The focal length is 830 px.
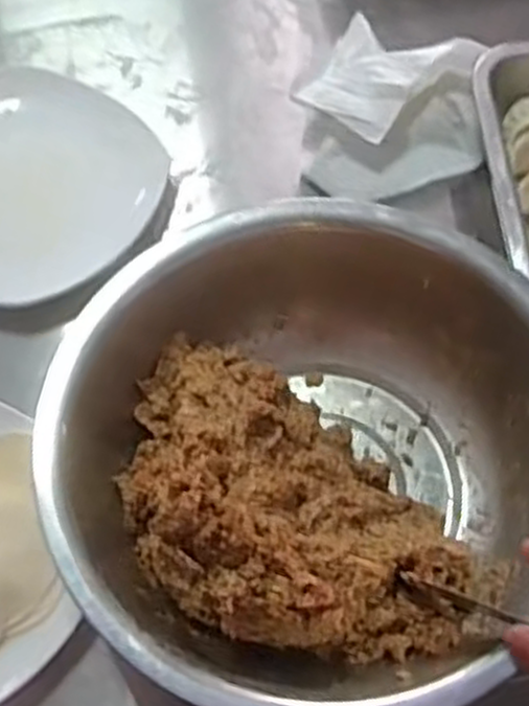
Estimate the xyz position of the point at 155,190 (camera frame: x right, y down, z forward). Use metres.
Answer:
(-0.071, -0.104, 0.575)

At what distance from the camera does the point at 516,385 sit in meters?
0.470

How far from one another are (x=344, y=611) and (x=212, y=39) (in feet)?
1.484

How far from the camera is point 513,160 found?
1.882 feet

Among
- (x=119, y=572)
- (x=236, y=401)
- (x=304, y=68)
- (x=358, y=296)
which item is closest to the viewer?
(x=119, y=572)

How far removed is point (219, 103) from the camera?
0.633m

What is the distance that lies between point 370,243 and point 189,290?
10.6 cm

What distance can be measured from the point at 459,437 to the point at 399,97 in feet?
0.798

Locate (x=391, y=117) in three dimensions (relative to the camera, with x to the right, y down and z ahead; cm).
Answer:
(8.7, -15.5, 58.5)

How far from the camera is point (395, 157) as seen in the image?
603 millimetres

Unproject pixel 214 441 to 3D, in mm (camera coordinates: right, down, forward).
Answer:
(-25, 46, 421)

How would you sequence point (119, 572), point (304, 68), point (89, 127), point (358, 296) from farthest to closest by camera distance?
point (304, 68), point (89, 127), point (358, 296), point (119, 572)

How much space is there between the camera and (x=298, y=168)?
0.610 meters

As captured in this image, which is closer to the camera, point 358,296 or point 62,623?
point 62,623

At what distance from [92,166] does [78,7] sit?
172mm

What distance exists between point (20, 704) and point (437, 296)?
323mm

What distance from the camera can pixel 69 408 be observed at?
430mm

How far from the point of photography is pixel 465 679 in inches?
13.98

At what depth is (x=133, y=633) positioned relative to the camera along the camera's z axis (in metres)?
0.365

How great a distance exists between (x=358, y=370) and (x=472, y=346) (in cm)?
7.1

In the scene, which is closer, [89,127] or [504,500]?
[504,500]

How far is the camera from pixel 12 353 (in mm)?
535

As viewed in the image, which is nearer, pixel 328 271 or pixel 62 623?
pixel 62 623
